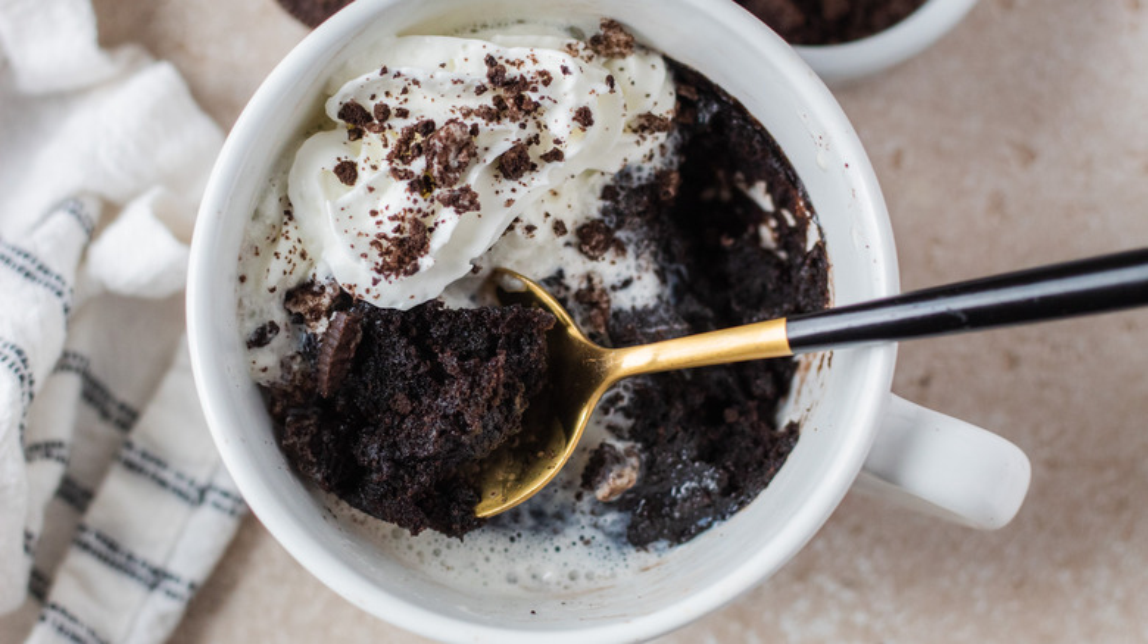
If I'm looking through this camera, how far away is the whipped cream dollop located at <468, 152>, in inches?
Approx. 8.0 inches
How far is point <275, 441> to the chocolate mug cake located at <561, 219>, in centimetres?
Approx. 4.9 centimetres
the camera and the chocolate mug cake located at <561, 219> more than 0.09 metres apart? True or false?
True
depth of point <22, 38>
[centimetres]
Approx. 25.1 centimetres
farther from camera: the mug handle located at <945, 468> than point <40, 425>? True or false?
False
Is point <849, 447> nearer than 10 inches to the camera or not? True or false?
True
